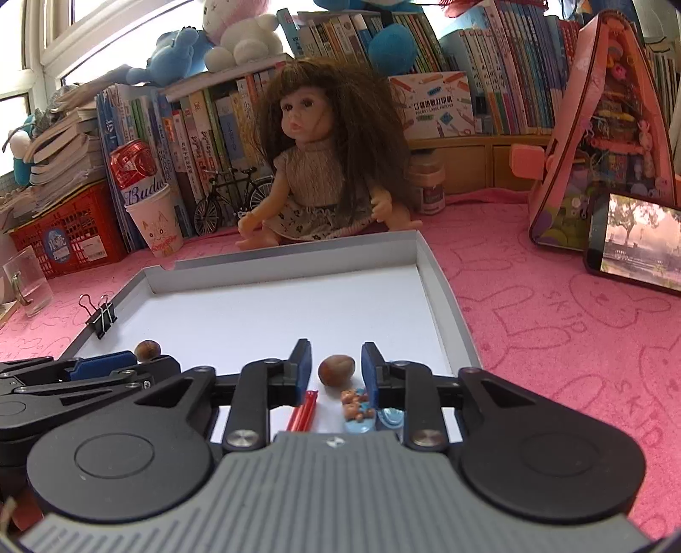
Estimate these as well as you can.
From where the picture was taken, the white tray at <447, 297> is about 19.6 cm away.
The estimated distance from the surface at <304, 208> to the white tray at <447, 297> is 25.3 cm.
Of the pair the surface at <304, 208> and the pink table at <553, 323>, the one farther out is the surface at <304, 208>.
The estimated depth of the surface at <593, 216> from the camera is 21.7 cm.
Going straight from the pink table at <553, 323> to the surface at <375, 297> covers 14.5 cm.
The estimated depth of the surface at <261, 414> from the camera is 6.5 cm.
